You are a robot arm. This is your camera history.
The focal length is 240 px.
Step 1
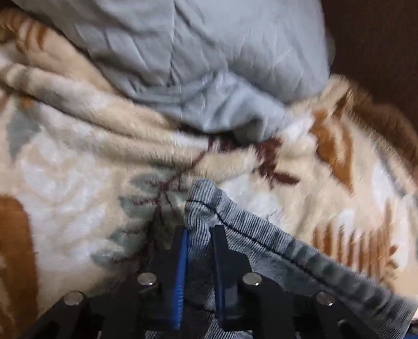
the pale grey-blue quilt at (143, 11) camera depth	13.9 centimeters
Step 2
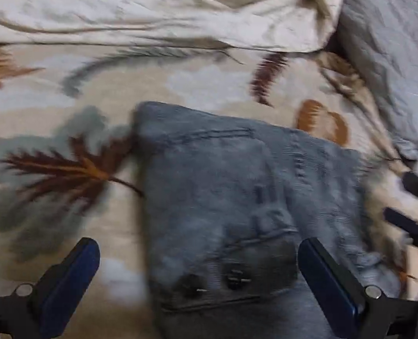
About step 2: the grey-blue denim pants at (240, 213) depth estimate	13.3 centimeters
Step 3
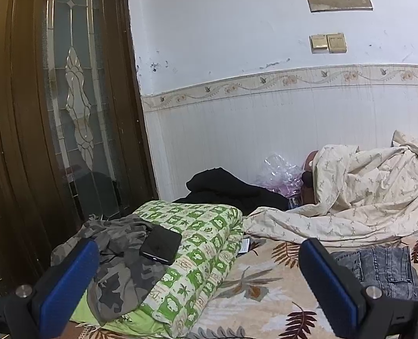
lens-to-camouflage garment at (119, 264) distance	42.4 centimeters
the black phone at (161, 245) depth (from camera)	48.4 centimeters
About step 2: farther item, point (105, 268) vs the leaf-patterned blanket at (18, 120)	The leaf-patterned blanket at (18, 120)
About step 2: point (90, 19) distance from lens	25.3 centimeters
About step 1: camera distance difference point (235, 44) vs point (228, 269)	7.7 centimeters
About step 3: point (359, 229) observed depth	61.4 centimeters
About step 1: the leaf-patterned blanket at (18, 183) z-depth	13.1 centimeters
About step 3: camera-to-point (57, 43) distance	80.5 centimeters
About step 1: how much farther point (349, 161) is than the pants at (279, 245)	11.5 centimeters
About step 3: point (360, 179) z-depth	70.2 centimeters
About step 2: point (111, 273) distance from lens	13.1 centimeters
